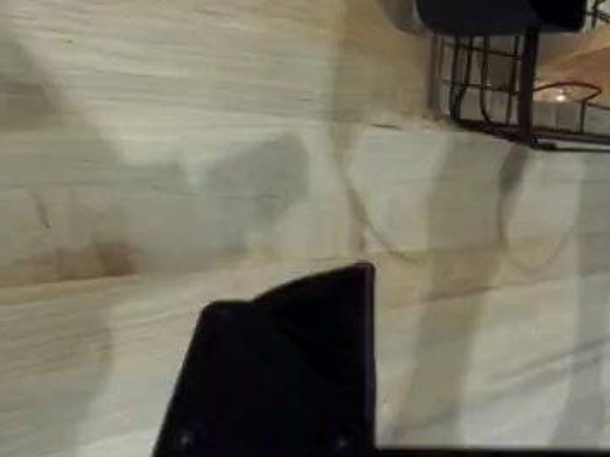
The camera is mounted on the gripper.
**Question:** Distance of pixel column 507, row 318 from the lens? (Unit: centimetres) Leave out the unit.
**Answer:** 56.5

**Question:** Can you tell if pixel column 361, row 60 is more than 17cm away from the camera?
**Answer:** yes

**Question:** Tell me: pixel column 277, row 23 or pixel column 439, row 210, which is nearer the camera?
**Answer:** pixel column 277, row 23

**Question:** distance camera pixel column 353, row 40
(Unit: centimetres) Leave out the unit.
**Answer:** 41.1

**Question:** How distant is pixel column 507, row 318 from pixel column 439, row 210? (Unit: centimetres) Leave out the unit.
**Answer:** 15.1

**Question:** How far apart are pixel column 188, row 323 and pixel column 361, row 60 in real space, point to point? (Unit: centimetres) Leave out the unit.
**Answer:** 20.3

